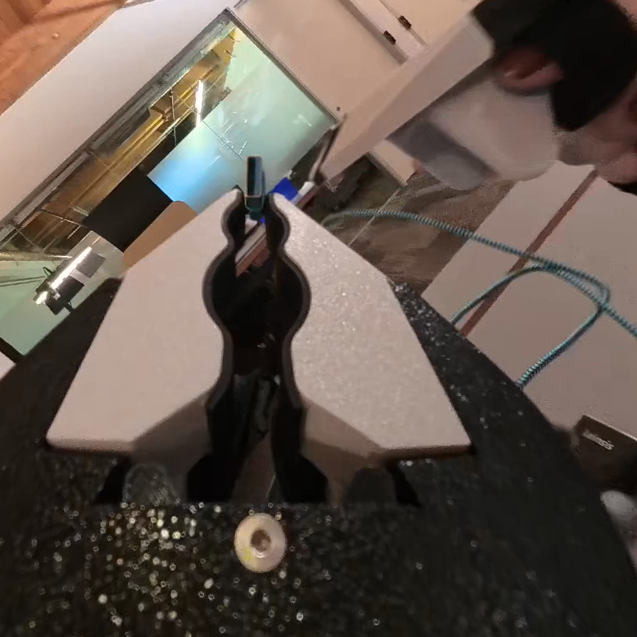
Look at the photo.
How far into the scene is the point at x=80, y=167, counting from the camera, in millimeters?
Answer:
The depth is 3540 mm.
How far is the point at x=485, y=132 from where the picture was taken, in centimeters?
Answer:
Depth: 14.8 cm.
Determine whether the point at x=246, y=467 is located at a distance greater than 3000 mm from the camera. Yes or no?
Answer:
no
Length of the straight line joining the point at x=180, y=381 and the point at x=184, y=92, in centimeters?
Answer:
That's roughly 440.5 cm.
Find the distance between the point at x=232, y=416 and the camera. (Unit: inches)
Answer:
The camera is 91.1 in from the point at x=232, y=416.
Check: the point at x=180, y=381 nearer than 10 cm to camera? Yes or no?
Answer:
yes
